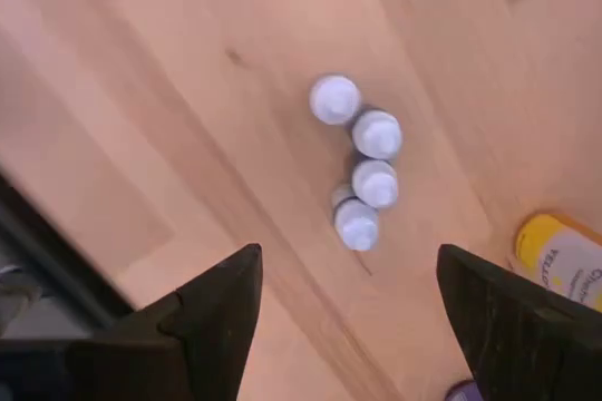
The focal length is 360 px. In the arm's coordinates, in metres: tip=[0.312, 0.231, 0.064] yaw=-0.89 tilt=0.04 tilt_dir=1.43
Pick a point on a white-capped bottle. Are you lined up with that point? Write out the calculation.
White-capped bottle: at (356, 216)
Spot straight below the gripper: (353, 218)
Error right in the picture ≈ 0.001 m
Error up in the picture ≈ 0.001 m
Picture right, in the arm's axes = (cos(yaw), sin(yaw)) = (cos(-0.89), sin(-0.89)) = (0.629, -0.777)
Picture up, in the arm's axes = (-sin(yaw), cos(yaw)) = (0.777, 0.629)
Move = error right * picture right + error up * picture up = 0.001 * (0.629, -0.777) + 0.001 * (0.777, 0.629) = (0.001, 0.000) m
Target = tip + move = (0.312, 0.231) + (0.001, 0.000) = (0.313, 0.231) m
Distance to move = sqrt(0.001^2 + 0.000^2) = 0.001 m
Lined up (within 0.02 m)? 0.001 < 0.02, so yes
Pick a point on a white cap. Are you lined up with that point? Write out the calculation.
White cap: at (333, 90)
Spot straight below the gripper: (353, 218)
Error right in the picture ≈ -0.008 m
Error up in the picture ≈ 0.049 m
Picture right, in the arm's axes = (cos(yaw), sin(yaw)) = (cos(-0.89), sin(-0.89)) = (0.629, -0.777)
Picture up, in the arm's axes = (-sin(yaw), cos(yaw)) = (0.777, 0.629)
Move = error right * picture right + error up * picture up = -0.008 * (0.629, -0.777) + 0.049 * (0.777, 0.629) = (0.033, 0.037) m
Target = tip + move = (0.312, 0.231) + (0.033, 0.037) = (0.345, 0.268) m
Distance to move = sqrt(0.033^2 + 0.037^2) = 0.050 m
Lined up (within 0.02 m)? 0.050 >= 0.02, so no
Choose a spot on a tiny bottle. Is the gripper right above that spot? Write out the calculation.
Tiny bottle: at (374, 173)
Spot straight below the gripper: (353, 218)
Error right in the picture ≈ 0.007 m
Error up in the picture ≈ 0.019 m
Picture right, in the arm's axes = (cos(yaw), sin(yaw)) = (cos(-0.89), sin(-0.89)) = (0.629, -0.777)
Picture up, in the arm's axes = (-sin(yaw), cos(yaw)) = (0.777, 0.629)
Move = error right * picture right + error up * picture up = 0.007 * (0.629, -0.777) + 0.019 * (0.777, 0.629) = (0.019, 0.007) m
Target = tip + move = (0.312, 0.231) + (0.019, 0.007) = (0.331, 0.238) m
Distance to move = sqrt(0.019^2 + 0.007^2) = 0.02025 m
Lined up (within 0.02 m)? 0.02025 >= 0.02, so no
